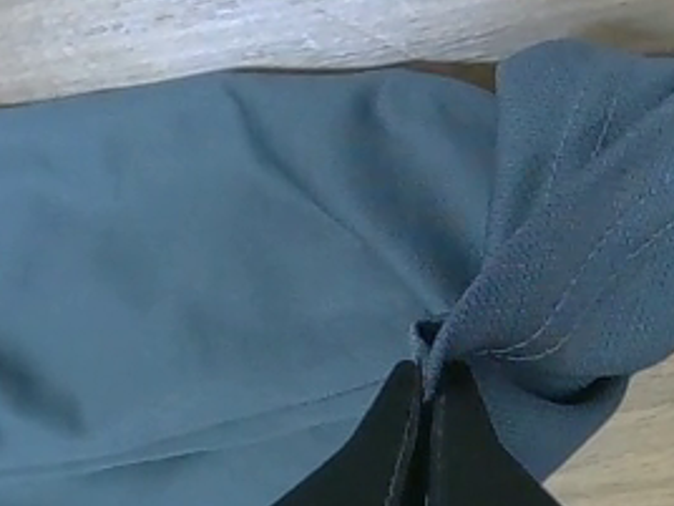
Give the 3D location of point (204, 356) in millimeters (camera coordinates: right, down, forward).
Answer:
(-34, 27, 266)

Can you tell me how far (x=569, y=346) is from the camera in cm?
17.4

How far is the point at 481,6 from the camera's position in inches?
8.72

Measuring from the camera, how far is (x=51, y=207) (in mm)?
272

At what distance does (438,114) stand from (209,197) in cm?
6.5

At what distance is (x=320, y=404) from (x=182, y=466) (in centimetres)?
5.0

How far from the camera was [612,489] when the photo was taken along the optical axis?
0.815 ft

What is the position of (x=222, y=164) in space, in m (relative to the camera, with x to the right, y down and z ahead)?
(-0.028, -0.022, 0.252)

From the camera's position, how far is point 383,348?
9.83 inches

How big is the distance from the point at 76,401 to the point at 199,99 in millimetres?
91

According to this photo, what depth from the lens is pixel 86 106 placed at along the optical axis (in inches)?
10.14

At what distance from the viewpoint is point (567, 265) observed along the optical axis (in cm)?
17.0

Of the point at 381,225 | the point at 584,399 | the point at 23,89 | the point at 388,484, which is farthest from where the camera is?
the point at 23,89

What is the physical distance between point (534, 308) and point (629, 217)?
2.7 cm

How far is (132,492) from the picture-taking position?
29.1 cm

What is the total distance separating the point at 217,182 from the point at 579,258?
11.1 cm

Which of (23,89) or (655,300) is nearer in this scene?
(655,300)

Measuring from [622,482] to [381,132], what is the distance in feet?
0.355

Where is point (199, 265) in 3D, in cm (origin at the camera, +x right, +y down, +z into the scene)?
(-3.5, 0.3, 26.3)

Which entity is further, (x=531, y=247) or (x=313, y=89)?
(x=313, y=89)

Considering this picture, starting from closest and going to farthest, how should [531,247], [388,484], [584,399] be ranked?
[388,484]
[531,247]
[584,399]

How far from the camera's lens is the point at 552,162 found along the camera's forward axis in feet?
0.643
